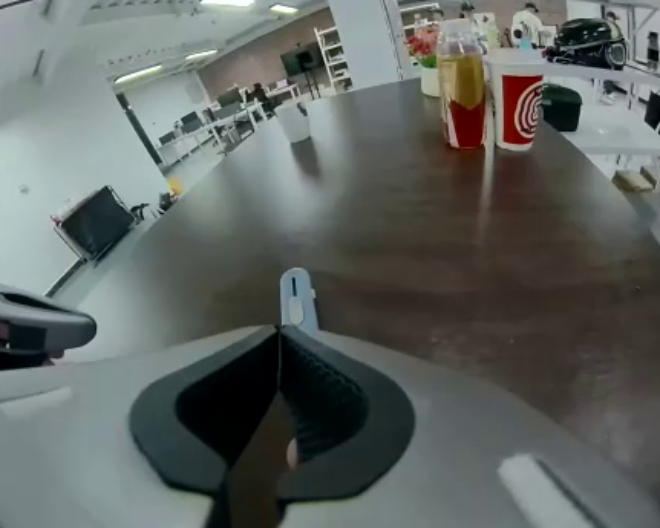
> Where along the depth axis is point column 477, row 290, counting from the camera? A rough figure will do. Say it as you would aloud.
Seventeen centimetres.
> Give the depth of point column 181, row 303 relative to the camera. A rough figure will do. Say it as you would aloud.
Twenty-three centimetres.
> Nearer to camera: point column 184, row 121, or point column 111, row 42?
Point column 111, row 42.
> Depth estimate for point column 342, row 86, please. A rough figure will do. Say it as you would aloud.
Four hundred eighty centimetres.
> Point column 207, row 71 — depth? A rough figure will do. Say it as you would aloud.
Four hundred twenty-one centimetres.
